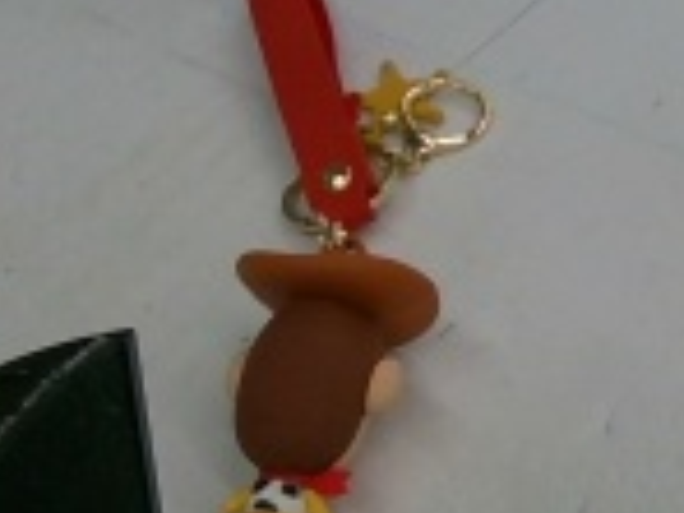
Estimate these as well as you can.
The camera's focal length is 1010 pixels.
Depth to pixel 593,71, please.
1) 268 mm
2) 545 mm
1
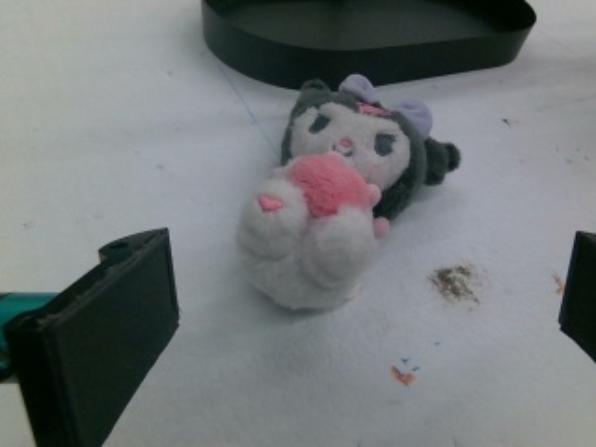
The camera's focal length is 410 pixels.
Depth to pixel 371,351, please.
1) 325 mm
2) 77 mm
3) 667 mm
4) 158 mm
4
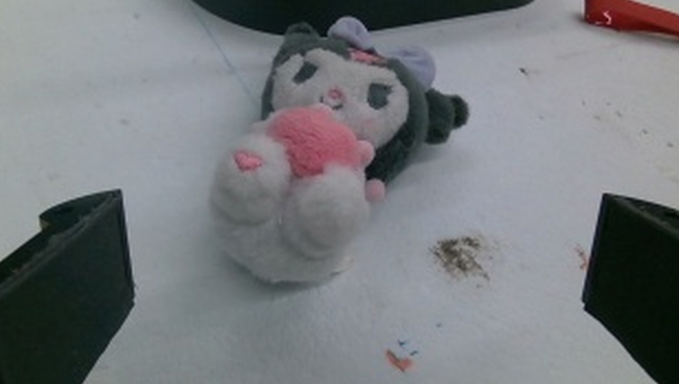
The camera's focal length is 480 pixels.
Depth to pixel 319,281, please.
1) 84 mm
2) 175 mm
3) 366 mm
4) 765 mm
2
